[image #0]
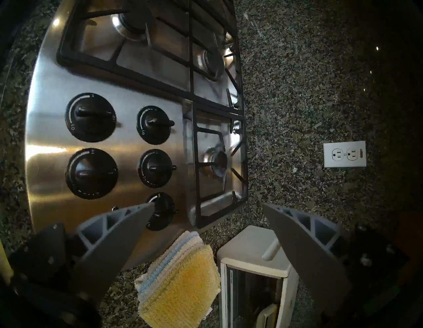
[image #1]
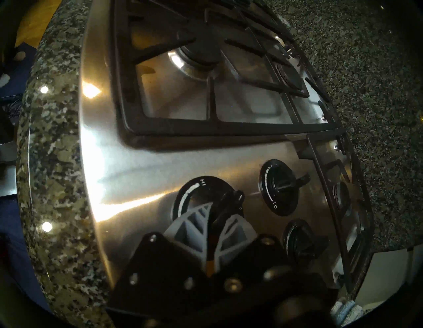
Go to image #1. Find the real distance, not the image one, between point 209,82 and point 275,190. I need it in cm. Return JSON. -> {"answer_cm": 13.6}
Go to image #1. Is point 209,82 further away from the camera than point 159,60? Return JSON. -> {"answer": false}
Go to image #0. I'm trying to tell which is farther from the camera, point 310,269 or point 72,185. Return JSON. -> {"answer": "point 72,185"}
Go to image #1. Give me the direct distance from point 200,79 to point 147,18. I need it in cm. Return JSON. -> {"answer_cm": 9.7}
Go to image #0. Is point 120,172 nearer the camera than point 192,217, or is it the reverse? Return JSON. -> {"answer": "point 120,172"}
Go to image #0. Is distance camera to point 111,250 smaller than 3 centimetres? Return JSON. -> {"answer": false}
